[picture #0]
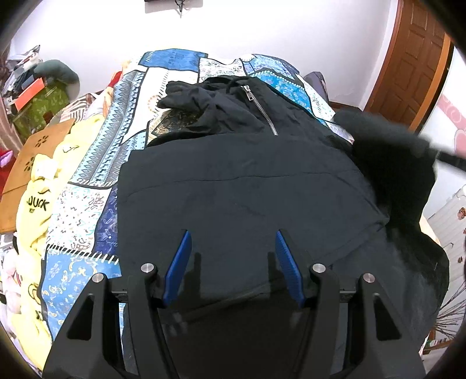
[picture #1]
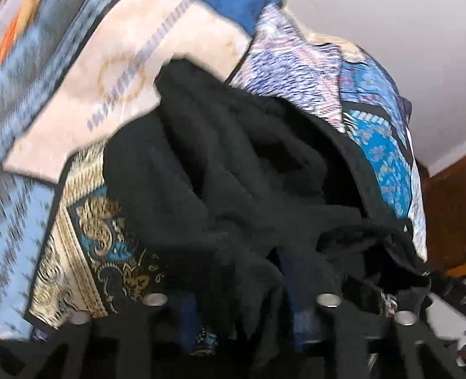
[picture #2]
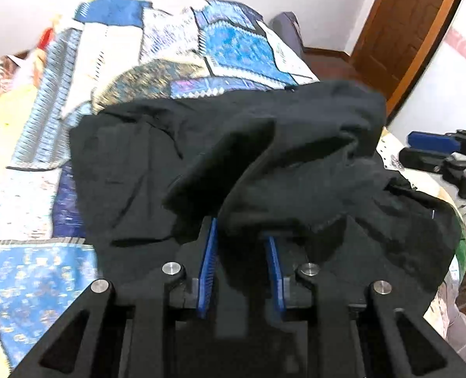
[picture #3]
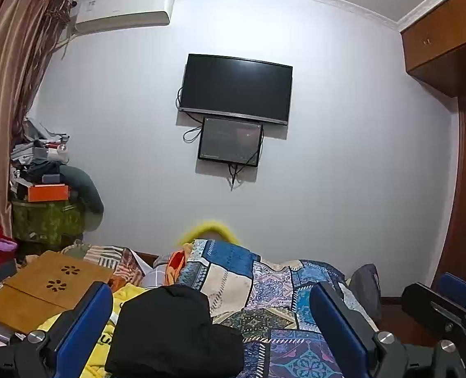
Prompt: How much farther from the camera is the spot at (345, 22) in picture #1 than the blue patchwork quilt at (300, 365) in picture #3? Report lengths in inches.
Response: 20.4

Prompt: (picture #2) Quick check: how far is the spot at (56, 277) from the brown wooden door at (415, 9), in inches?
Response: 91.6

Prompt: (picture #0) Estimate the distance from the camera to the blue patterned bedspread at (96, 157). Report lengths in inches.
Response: 12.6

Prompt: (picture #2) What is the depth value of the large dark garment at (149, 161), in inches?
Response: 10.3

